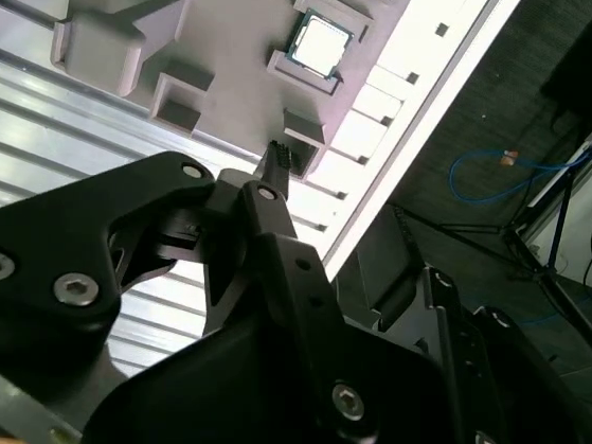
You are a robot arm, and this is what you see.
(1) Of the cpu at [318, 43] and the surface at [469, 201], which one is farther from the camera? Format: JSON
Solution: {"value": "surface at [469, 201]"}
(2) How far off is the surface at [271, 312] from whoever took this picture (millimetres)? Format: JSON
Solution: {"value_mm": 82}
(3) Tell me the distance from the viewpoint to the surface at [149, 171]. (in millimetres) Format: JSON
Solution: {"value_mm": 102}
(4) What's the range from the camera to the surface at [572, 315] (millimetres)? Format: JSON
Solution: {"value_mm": 1046}
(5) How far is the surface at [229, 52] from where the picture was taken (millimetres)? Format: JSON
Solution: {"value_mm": 316}
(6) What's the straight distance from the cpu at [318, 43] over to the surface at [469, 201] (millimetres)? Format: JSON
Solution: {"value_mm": 1262}
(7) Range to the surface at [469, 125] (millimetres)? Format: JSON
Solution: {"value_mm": 1268}
